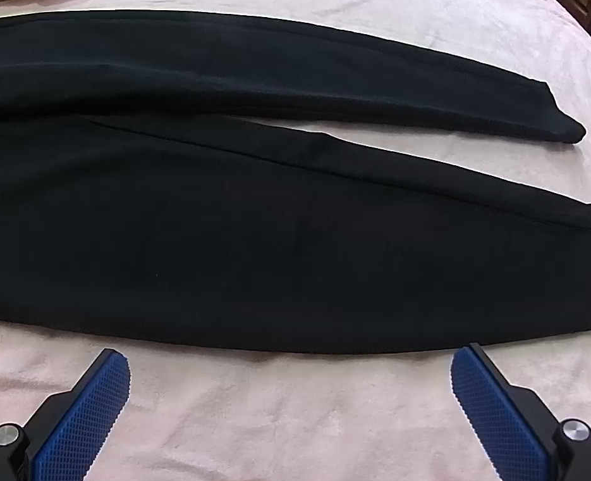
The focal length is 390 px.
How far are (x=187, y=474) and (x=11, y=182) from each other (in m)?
0.259

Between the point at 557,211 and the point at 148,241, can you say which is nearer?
the point at 148,241

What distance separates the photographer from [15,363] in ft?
0.636

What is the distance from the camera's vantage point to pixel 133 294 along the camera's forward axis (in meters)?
0.230

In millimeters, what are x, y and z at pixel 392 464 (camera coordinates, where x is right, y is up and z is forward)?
(58, -132, 199)

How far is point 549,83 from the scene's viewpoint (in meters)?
0.491

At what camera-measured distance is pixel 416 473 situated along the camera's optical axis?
0.644ft

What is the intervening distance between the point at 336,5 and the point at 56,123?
421 mm

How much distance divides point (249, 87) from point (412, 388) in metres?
0.269

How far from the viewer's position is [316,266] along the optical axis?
0.854ft

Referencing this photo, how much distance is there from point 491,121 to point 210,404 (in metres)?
0.378

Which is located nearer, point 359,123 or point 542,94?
point 359,123

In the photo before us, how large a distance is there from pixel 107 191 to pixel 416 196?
0.242m

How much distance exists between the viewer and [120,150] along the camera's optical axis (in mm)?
288

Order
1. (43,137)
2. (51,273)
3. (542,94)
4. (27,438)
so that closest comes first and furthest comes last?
1. (27,438)
2. (51,273)
3. (43,137)
4. (542,94)

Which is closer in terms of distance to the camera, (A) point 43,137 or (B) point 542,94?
(A) point 43,137

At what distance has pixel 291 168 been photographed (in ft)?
0.997

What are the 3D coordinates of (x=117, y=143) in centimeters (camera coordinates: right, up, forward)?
(-14.5, 7.9, 29.1)

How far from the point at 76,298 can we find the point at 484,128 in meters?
0.407

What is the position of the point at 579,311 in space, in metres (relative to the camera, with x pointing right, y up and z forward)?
(0.241, -0.060, 0.265)

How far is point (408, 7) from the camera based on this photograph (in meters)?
0.539

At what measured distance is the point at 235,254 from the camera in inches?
10.12

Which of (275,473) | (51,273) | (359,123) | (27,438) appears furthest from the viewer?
(359,123)
